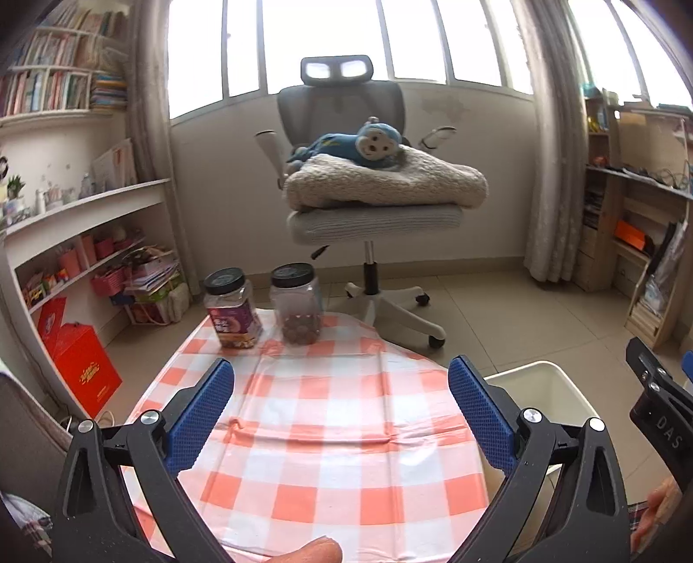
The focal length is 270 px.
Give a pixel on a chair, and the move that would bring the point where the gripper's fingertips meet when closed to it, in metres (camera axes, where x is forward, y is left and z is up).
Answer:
(375, 224), offset (0.466, -0.079, 0.176)

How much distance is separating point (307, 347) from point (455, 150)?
1.23 metres

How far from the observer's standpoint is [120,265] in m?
1.08

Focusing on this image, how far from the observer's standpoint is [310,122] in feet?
2.99

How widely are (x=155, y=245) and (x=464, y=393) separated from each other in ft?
5.22

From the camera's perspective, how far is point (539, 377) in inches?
16.10

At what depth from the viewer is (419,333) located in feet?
3.24

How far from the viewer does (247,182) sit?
125.0cm

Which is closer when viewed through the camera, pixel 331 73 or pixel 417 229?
pixel 417 229

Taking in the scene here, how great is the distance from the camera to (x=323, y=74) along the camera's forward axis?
0.86 metres

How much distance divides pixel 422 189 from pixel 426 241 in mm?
839

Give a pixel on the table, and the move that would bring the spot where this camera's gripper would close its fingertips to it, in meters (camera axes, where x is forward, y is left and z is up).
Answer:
[329, 433], offset (0.233, 0.017, -0.189)

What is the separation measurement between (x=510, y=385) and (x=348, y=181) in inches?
22.03

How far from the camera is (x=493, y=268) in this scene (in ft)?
4.62

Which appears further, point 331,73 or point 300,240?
point 331,73

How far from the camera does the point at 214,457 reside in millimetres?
317

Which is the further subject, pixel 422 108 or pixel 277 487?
pixel 422 108

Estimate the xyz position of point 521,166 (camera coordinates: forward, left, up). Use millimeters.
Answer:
(1159, -1030, 686)

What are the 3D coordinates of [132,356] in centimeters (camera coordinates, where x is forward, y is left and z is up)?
(96.8, 101.1, -33.6)
